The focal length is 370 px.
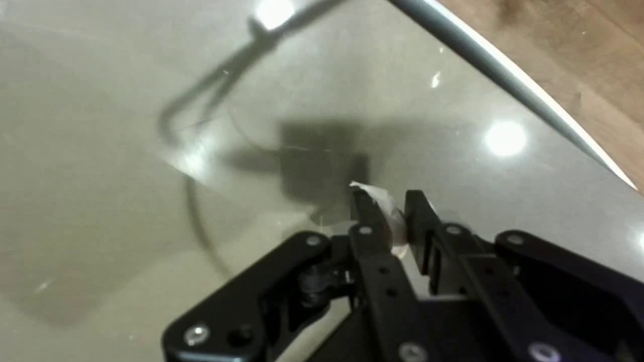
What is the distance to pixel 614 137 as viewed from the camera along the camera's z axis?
1161 millimetres

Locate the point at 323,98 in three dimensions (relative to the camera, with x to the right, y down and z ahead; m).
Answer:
(-0.001, -0.044, 0.195)

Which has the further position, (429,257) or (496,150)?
(496,150)

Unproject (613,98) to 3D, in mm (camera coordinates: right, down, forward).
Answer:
(881, -256, 1129)

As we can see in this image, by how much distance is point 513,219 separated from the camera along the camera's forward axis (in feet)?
0.704

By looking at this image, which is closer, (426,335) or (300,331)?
(426,335)

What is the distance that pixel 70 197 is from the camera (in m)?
0.207

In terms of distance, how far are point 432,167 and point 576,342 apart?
0.138m

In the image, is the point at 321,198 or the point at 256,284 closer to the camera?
the point at 256,284

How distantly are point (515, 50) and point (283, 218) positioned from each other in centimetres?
112.9

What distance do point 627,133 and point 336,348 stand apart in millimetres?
1446

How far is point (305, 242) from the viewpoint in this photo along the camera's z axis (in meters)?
0.118

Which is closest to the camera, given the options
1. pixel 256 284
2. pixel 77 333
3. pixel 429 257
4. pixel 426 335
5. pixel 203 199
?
pixel 426 335

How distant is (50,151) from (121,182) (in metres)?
0.039

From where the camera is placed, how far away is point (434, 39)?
18.8 centimetres

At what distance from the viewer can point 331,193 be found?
209mm

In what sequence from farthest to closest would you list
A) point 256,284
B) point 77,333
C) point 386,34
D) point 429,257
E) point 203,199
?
point 77,333 → point 203,199 → point 386,34 → point 429,257 → point 256,284

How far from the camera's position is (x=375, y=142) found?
202 mm

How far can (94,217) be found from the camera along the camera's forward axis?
0.210 meters

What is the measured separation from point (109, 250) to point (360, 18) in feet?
0.628

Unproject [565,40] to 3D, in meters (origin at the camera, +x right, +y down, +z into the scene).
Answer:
(0.707, -0.415, 1.083)

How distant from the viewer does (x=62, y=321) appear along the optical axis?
0.228 m

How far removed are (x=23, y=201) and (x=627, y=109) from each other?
4.798ft
